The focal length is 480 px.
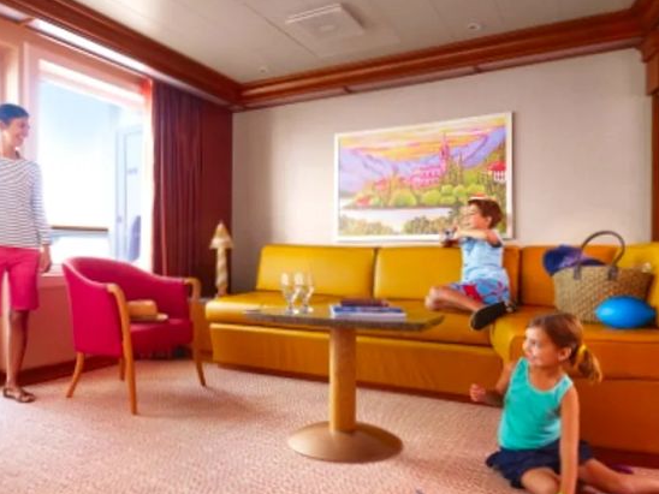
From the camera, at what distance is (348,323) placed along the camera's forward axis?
1.88 meters

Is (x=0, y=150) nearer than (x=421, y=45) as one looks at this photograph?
Yes

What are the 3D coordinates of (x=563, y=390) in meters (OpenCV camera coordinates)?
(0.77, 0.47, 1.64)

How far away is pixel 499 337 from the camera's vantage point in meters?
2.49

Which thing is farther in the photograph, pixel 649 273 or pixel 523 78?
pixel 523 78

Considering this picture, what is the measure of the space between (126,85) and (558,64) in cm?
328

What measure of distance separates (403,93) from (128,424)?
3.20m

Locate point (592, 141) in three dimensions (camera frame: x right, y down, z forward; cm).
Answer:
(182, -74, 348)

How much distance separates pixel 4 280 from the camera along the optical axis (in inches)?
117

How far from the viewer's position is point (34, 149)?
10.1 ft

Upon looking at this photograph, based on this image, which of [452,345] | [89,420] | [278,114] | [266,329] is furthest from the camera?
[278,114]

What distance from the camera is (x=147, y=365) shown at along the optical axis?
3550 millimetres

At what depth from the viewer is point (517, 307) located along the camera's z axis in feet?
10.2

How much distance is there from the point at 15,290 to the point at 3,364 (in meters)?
0.66

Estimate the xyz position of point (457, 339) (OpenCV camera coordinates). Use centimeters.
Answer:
(72, 53, 278)

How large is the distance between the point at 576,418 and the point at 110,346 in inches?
85.0

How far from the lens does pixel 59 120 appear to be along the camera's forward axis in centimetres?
377

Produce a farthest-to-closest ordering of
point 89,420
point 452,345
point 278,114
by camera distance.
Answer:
point 278,114 > point 452,345 > point 89,420

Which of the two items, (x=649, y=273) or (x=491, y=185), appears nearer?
(x=649, y=273)

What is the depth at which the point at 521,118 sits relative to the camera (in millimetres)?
3680

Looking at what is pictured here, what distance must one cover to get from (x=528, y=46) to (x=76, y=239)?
3.72 meters

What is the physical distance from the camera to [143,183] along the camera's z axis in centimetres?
391

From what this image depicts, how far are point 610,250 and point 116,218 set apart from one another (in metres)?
3.78
